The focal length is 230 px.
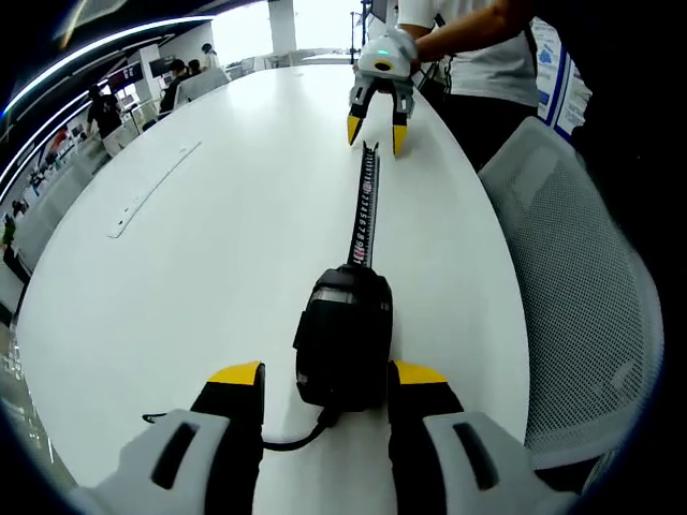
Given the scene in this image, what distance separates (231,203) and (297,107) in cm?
40.6

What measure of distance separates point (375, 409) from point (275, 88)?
3.368ft

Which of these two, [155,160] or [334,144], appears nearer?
[334,144]

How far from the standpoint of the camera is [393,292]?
196mm

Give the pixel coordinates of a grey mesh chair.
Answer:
[579, 268]

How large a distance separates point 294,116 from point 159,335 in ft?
1.679

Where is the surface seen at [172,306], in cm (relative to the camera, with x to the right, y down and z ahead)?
(-16.6, 4.6, 18.1)

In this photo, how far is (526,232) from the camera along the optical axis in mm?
237

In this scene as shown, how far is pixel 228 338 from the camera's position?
16.8 cm

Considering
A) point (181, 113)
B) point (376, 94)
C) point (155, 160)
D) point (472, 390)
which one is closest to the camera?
point (472, 390)

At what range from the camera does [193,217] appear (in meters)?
0.253

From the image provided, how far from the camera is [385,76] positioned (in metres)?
0.257

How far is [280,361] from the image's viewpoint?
0.160m

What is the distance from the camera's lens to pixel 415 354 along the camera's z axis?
0.538 ft

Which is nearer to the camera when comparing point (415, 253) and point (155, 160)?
point (415, 253)

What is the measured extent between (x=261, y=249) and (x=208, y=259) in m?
0.061

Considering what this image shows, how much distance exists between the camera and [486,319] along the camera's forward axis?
178 mm

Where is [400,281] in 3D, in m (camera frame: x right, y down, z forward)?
(0.058, 0.019, 0.202)

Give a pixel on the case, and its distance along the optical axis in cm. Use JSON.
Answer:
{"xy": [345, 337], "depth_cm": 9.1}
